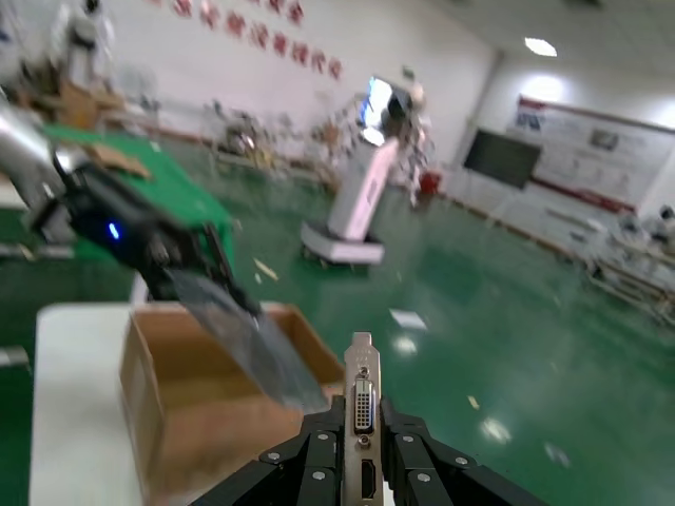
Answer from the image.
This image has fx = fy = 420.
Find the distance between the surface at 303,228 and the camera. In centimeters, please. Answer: It's 361.0 centimeters away.
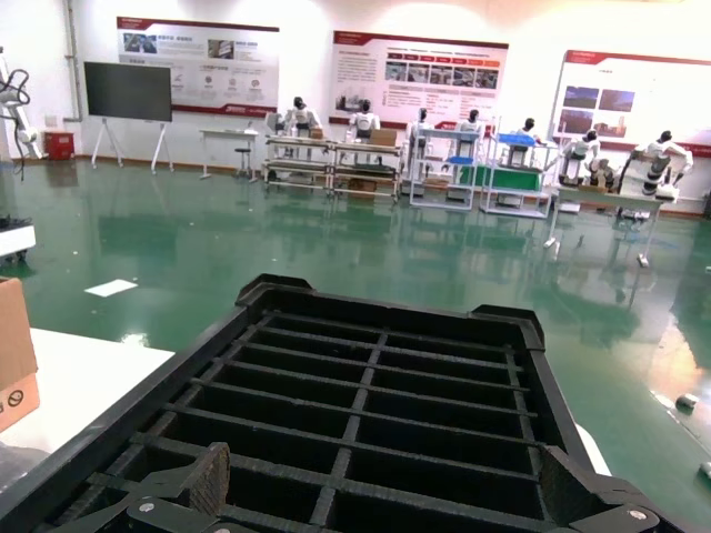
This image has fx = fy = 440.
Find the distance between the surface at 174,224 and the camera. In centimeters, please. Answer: It's 443.2 centimeters away.
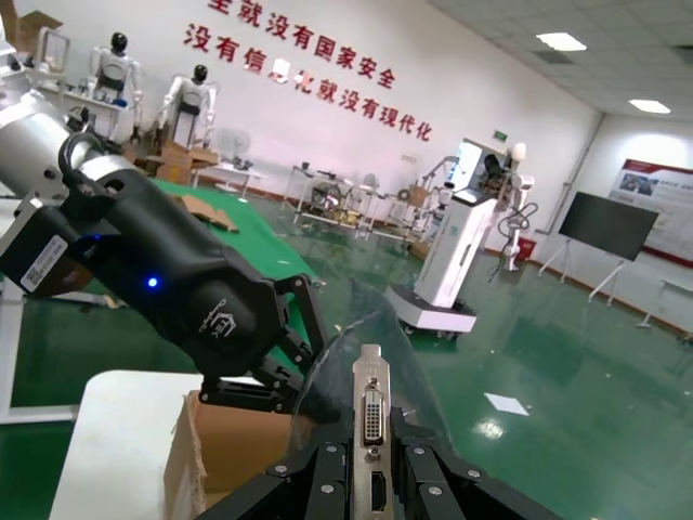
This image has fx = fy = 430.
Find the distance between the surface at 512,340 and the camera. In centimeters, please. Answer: It's 404.4 centimeters away.
